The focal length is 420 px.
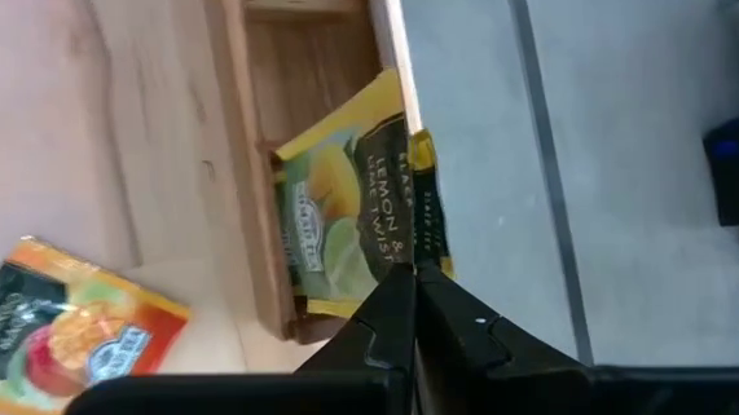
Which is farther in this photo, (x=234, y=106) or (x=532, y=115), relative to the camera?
(x=532, y=115)

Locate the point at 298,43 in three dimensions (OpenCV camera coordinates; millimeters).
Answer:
(-39, -90, 234)

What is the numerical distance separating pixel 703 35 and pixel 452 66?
1.55 m

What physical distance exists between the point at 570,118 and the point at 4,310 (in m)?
1.67

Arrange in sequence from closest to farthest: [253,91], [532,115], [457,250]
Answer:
[253,91] < [457,250] < [532,115]

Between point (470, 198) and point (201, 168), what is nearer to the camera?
point (201, 168)

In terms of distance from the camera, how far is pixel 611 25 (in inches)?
66.62

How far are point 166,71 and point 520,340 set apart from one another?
212 mm

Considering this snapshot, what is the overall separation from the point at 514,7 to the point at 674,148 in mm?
988

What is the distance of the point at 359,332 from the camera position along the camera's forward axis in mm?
69

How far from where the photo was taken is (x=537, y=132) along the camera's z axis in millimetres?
1457

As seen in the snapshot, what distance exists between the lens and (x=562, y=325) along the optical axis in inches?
55.63

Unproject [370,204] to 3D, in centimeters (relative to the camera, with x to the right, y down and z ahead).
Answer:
(0.0, -0.1, 12.9)

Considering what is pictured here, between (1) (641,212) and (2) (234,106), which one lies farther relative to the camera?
(1) (641,212)

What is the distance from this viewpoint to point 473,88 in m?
1.36

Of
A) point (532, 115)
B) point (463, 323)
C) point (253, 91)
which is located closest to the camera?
point (463, 323)

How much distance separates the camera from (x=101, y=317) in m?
0.19

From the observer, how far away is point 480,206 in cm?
131.9

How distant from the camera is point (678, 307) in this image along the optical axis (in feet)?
5.58

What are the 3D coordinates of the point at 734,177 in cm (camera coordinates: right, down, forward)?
(161.2, -13.1, 179.7)

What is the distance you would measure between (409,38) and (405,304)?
1308mm

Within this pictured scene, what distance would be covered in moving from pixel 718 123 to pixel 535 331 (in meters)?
1.51

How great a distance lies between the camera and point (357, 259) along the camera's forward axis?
13.8cm
